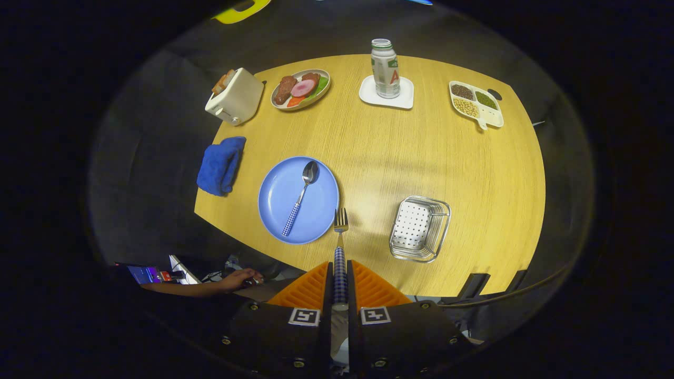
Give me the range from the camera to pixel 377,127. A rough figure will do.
about 0.36 meters

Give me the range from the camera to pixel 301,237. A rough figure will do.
about 0.36 meters

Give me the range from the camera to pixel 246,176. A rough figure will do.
about 0.45 meters

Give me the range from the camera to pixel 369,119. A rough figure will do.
about 0.37 meters

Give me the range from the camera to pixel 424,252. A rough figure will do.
about 0.28 meters

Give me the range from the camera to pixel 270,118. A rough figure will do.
about 0.46 meters

